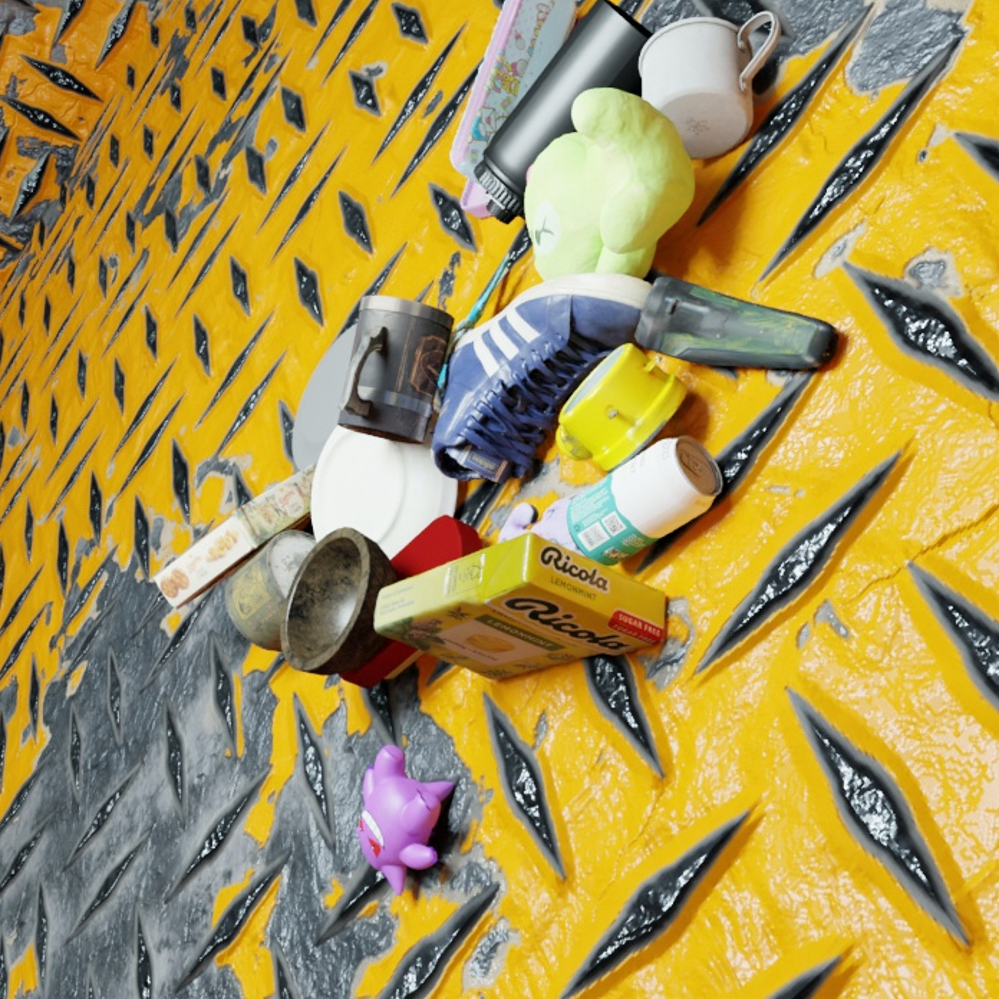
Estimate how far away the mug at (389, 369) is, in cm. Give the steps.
Opposite edges: (409, 300), (383, 437)
Actual span ≈ 11.5 cm
Span in pixels = √((409 - 383)² + (437 - 300)²) = 139 px
Focal length ≈ 1320 px
Depth = focal length × actual span / span in pixels = 1320 × 11.5 / 139 = 109.2 cm
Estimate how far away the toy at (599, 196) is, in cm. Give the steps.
Opposite edges: (609, 88), (609, 273)
Actual span ≈ 14.0 cm
Span in pixels = 273 - 88 = 185 px
Depth = focal length × actual span / span in pixels = 1320 × 14.0 / 185 = 99.9 cm
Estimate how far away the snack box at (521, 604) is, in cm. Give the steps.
Opposite edges: (380, 633), (636, 580)
Actual span ≈ 18.0 cm
Span in pixels = √((636 - 380)² + (633 - 580)²) = 261 px
Depth = focal length × actual span / span in pixels = 1320 × 18.0 / 261 = 91.0 cm
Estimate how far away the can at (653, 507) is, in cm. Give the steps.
Opposite edges: (575, 546), (712, 459)
Actual span ≈ 11.0 cm
Span in pixels = √((712 - 575)² + (546 - 459)²) = 162 px
Depth = focal length × actual span / span in pixels = 1320 × 11.0 / 162 = 89.6 cm
